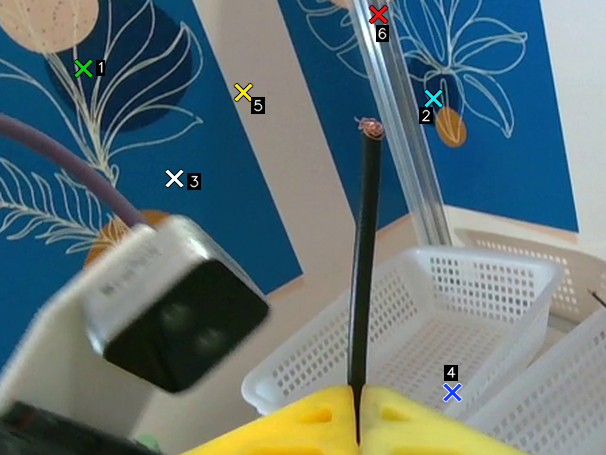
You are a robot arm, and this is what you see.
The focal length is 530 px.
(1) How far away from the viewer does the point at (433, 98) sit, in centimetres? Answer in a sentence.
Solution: That's 74.2 cm.
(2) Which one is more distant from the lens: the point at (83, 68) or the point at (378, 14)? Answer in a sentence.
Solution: The farther one is the point at (378, 14).
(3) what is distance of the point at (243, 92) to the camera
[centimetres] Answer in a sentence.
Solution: Its depth is about 70.5 cm.
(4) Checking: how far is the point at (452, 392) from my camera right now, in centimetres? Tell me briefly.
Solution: About 63.0 cm from the camera.
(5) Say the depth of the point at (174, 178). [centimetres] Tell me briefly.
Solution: Approximately 68.6 cm.
